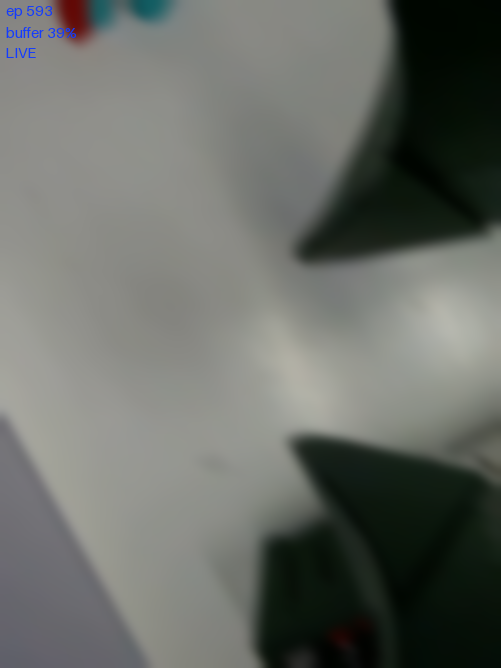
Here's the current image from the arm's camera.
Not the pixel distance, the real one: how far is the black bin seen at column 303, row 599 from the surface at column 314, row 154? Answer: roughly 37.8 centimeters
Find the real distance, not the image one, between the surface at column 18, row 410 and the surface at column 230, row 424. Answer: They're about 22.5 centimeters apart.
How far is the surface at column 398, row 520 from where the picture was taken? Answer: About 8.6 centimeters from the camera.
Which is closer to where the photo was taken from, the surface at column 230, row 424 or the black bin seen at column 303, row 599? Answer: The black bin seen at column 303, row 599 is nearer the lens.
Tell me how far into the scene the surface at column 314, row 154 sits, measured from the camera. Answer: The surface at column 314, row 154 sits about 38.2 centimeters away.
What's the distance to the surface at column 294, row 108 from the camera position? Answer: 38.0 centimeters, roughly.
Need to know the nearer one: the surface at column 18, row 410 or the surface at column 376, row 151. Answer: The surface at column 376, row 151.
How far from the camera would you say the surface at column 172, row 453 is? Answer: Close to 41.6 centimeters.
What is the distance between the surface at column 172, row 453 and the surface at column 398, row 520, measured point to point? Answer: Estimated: 35.9 centimeters.
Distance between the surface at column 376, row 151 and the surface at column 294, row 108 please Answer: I'd say 35.3 centimeters.
